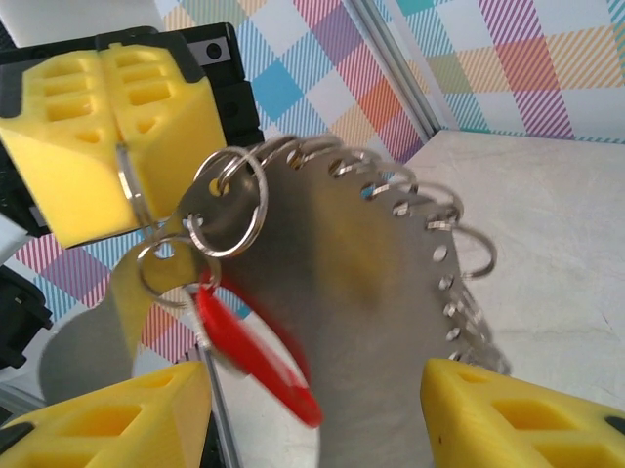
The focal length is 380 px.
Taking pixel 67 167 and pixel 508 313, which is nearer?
pixel 67 167

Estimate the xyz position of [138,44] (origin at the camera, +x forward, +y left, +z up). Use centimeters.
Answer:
(11.7, 5.2, 5.9)

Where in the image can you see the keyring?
[262, 213]

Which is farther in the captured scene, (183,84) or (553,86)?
(553,86)

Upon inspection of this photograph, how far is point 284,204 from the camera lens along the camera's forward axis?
9.3cm

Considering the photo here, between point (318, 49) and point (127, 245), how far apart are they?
54.6 centimetres

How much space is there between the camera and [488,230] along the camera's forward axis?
0.575 metres

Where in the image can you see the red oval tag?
(256, 364)

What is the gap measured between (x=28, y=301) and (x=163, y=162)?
425mm

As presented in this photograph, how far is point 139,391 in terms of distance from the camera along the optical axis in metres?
0.075

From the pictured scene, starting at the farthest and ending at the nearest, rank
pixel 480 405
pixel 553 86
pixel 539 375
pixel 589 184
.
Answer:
pixel 553 86 → pixel 589 184 → pixel 539 375 → pixel 480 405

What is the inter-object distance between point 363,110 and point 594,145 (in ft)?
1.447

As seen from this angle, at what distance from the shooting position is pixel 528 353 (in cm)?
41.8

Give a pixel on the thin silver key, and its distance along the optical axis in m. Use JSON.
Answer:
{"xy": [222, 422], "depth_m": 0.639}

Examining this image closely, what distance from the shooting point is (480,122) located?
0.774m

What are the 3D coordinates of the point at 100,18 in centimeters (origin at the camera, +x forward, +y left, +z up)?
(13.9, 7.6, 8.0)

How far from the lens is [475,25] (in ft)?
2.014

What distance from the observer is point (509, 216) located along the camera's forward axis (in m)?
0.569

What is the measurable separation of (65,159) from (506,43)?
0.684m

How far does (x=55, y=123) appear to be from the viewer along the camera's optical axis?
86 millimetres

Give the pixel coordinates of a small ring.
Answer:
(161, 272)
